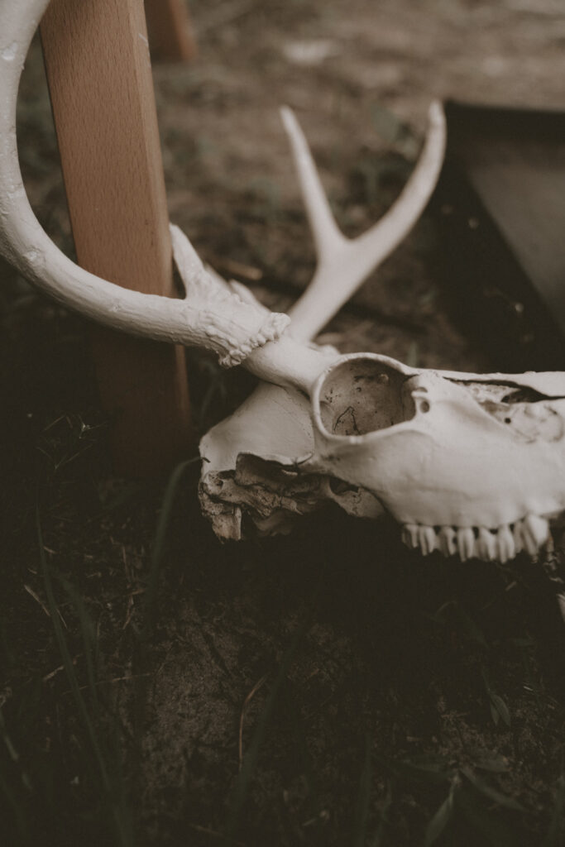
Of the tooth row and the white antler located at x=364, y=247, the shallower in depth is the tooth row.
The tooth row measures 14 millimetres across.
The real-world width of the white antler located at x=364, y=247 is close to 107 millimetres.
